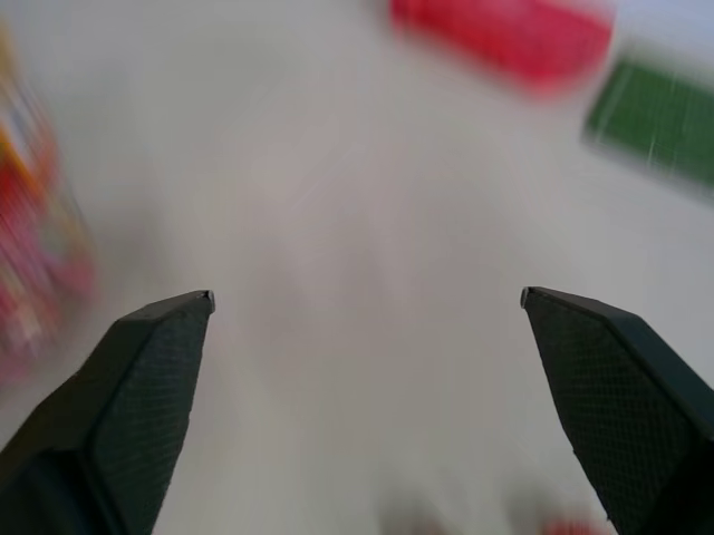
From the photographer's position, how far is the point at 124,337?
7.1cm

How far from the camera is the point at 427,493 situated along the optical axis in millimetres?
186

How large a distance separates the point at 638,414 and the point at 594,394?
0.034 feet

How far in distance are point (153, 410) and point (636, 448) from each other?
0.245 feet

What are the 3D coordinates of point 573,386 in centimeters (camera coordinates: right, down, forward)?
(4.2, 2.3, 8.1)

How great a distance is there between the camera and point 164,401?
74 mm

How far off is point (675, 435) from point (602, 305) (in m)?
0.027

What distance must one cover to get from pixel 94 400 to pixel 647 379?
0.257 ft

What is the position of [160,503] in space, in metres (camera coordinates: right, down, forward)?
(-0.032, 0.040, 0.073)

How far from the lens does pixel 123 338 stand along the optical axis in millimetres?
71

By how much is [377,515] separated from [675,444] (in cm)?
15.0

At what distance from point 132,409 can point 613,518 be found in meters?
0.077

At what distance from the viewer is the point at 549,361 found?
0.092 meters

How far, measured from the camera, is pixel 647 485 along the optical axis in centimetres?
6.2

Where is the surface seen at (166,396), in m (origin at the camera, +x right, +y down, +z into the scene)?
(-0.032, 0.023, 0.075)

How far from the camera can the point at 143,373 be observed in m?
0.067

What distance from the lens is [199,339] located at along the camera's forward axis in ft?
0.311

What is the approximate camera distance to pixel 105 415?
2.27 inches
